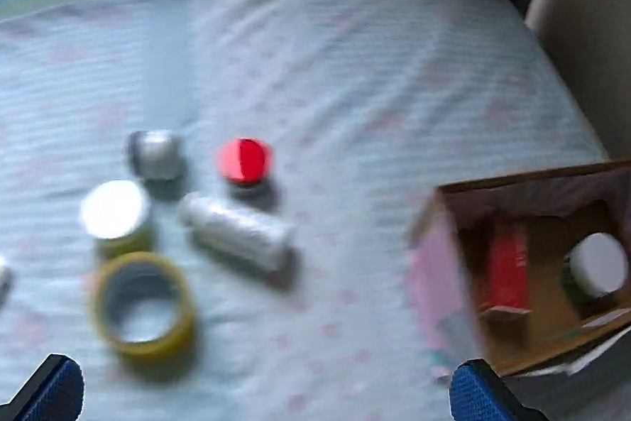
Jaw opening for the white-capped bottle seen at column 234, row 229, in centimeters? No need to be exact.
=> 5 centimeters.
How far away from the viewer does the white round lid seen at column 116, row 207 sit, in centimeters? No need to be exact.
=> 42 centimeters.
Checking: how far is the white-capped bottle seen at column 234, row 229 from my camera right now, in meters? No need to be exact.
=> 0.41 meters.
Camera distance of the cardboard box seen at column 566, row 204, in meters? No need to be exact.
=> 0.42 meters.
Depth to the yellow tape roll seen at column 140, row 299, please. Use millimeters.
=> 421 millimeters.
